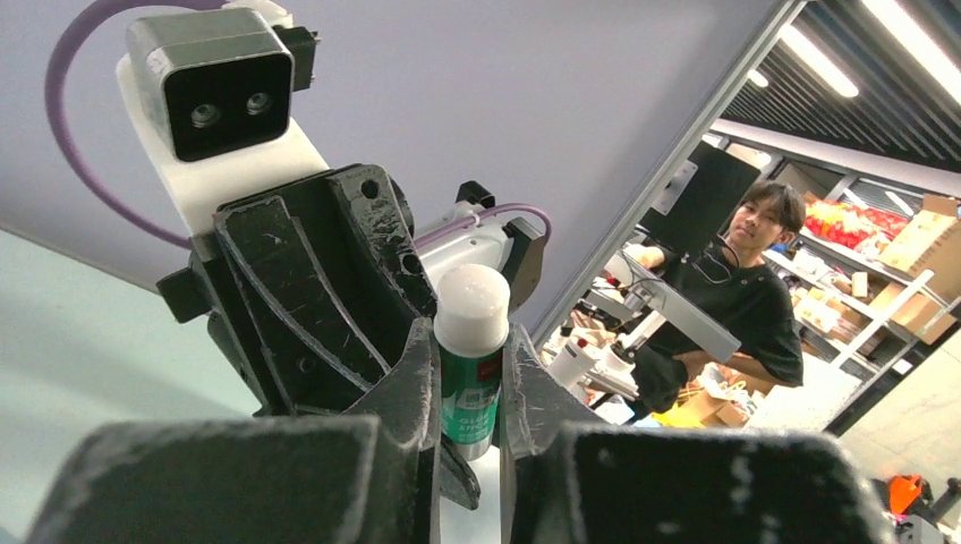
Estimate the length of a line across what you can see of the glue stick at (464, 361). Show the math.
Real span ≈ 1.3 cm
Edge pixels: (441, 361), (501, 363)
Span in the image = sqrt((501 - 441)^2 + (363 - 361)^2) = 60 px
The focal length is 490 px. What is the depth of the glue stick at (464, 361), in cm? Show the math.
Distance = focal length * real span / span in the image = 490 * 1.3 / 60 = 10.6 cm
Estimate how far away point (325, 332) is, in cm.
16.7
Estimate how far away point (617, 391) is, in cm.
150.5
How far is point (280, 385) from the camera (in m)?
0.179
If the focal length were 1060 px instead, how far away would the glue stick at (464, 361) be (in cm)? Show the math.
Distance = focal length * real span / span in the image = 1060 * 1.3 / 60 = 23.0 cm
